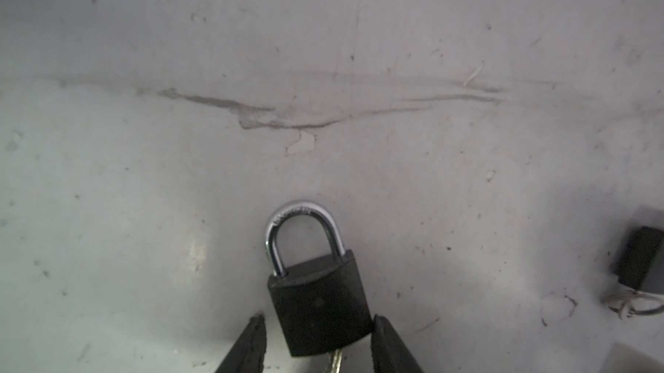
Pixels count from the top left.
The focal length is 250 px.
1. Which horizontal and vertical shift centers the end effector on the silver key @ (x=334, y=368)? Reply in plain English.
The alignment correction needed for the silver key @ (x=334, y=368) in the tool frame is 0.7 cm to the right and 1.9 cm down.
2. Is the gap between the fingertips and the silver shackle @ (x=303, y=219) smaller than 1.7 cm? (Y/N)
N
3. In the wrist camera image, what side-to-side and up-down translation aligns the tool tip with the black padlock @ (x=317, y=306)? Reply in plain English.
The in-plane displacement between the gripper axis and the black padlock @ (x=317, y=306) amounts to 0.0 cm to the left and 1.5 cm up.
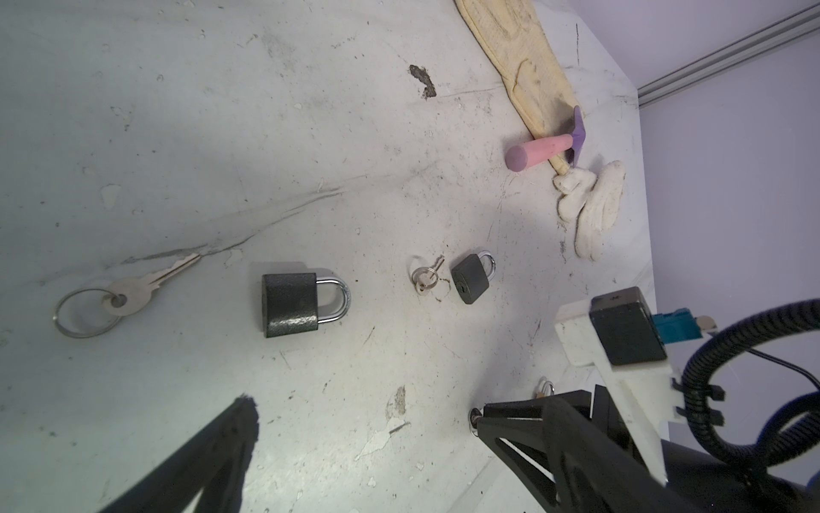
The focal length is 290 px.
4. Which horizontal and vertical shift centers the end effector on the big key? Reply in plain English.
The alignment correction needed for the big key in the tool frame is 12.2 cm to the left and 1.3 cm up.
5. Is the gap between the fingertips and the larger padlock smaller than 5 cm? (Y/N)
N
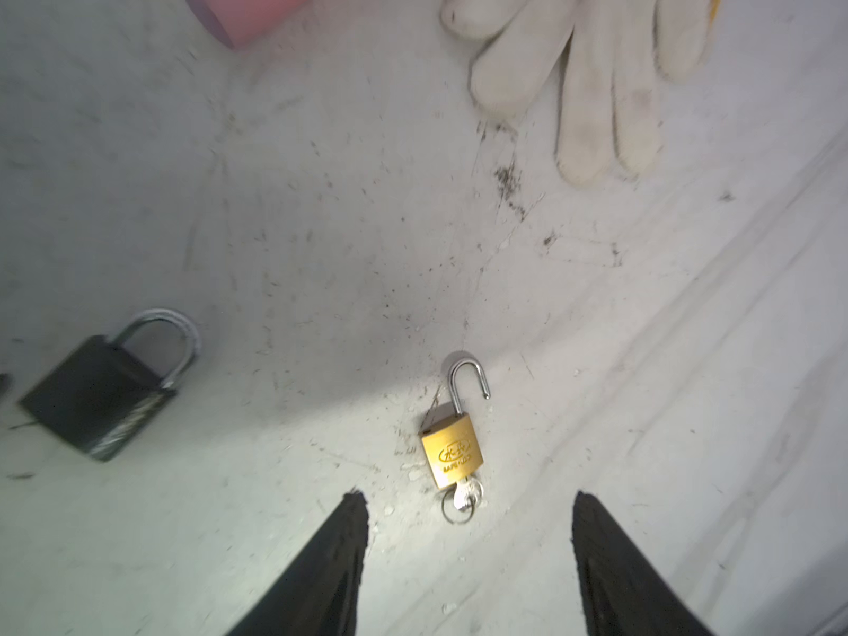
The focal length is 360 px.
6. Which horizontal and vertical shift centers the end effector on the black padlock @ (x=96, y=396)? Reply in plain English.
The alignment correction needed for the black padlock @ (x=96, y=396) in the tool frame is 12.8 cm to the left and 0.9 cm up.
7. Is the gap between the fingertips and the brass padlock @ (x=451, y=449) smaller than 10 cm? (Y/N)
Y
